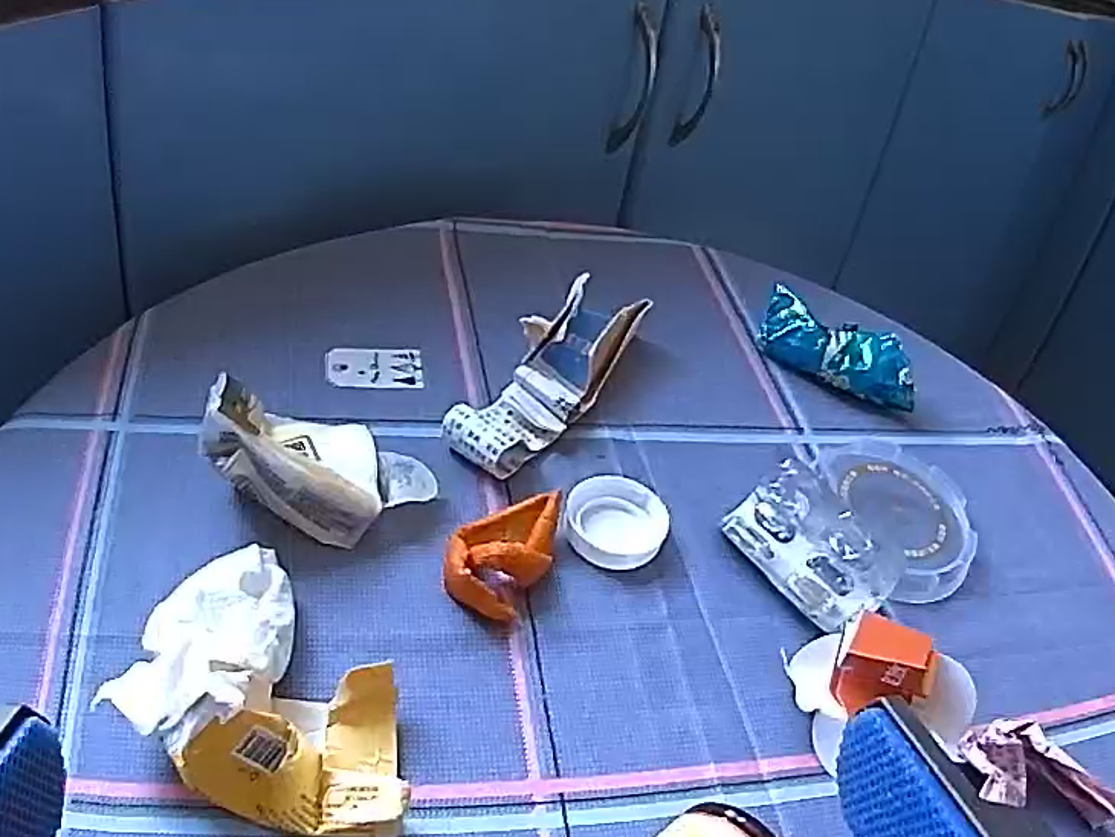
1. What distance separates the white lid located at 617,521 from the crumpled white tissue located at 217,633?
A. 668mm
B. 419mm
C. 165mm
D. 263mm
C
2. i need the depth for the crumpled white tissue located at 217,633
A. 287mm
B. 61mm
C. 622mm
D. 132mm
A
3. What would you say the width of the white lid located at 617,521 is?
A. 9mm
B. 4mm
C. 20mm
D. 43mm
D
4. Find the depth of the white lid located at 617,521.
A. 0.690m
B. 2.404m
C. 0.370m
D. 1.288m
C
